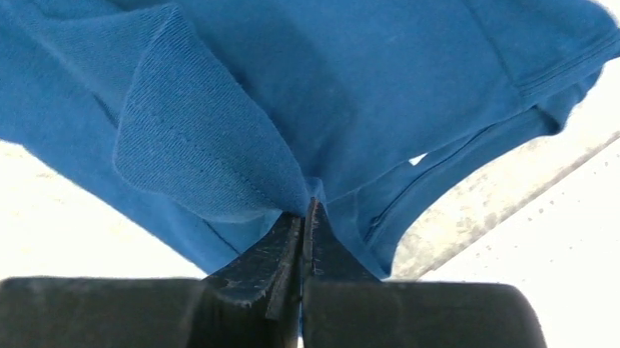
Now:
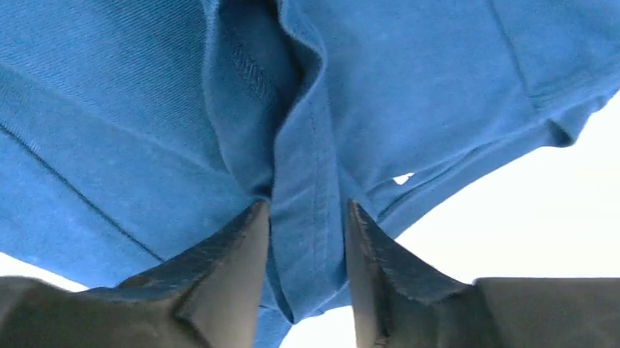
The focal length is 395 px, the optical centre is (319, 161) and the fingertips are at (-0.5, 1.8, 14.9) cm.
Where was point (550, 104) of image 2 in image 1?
[534, 92]
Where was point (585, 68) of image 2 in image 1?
[559, 61]
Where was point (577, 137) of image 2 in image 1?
[565, 124]
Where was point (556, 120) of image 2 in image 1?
[544, 108]
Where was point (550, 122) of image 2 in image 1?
[540, 111]
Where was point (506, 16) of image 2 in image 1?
[486, 21]
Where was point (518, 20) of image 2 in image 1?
[496, 24]
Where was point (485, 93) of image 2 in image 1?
[477, 85]
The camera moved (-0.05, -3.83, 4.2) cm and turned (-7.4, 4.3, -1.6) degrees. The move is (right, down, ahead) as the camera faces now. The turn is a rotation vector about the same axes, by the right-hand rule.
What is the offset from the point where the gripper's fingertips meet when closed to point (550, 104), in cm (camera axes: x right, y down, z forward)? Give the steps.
Match in image 1: (534, 92)
Lens distortion: small
Corrected for the turn = (534, 92) rotated by (7.4, -4.3, 1.6) degrees = (505, 47)
Disparity in y = 47 - 104 = -57 px
Pixels from centre = 47 - 161 = -114 px
Depth = (focal length * move down - pixels from centre * move ahead) / disparity = (395 * (-3.83) - (-114) * 4.2) / (-57) = (-1512.85 - (-478.8)) / (-57) = -1034.05 / (-57) = 18.1 cm
Right of the camera = (x - centre x) * depth / focal length = (550 - 319) * 18.1 / 395 = 10.6 cm
Down from the camera = (y - centre y) * depth / focal length = (104 - 161) * 18.1 / 395 = -2.6 cm
From the fingertips = (right, down, depth) - fingertips = (10.6, -2.6, 18.1) - (-0.5, 1.8, 14.9) = (11.1, -4.4, 3.2) cm
Between the fingers? no
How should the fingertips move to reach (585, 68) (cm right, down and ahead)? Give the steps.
Match in image 1: (559, 61)
Lens distortion: small
Corrected for the turn = (559, 61) rotated by (7.4, -4.3, 1.6) degrees = (532, 17)
Disparity in x = 532 - 585 = -53 px
Pixels from centre = 532 - 319 = 213 px
Depth = (focal length * move right - pixels from centre * move ahead) / disparity = (395 * (-0.05) - 213 * 4.2) / (-53) = (-19.75 - 894.6) / (-53) = -914.35 / (-53) = 17.3 cm
Right of the camera: about 11.8 cm
Down from the camera: about -4.1 cm
From the fingertips = (right, down, depth) - fingertips = (11.8, -4.1, 17.3) - (-0.5, 1.8, 14.9) = (12.3, -5.9, 2.4) cm
Between the fingers? no
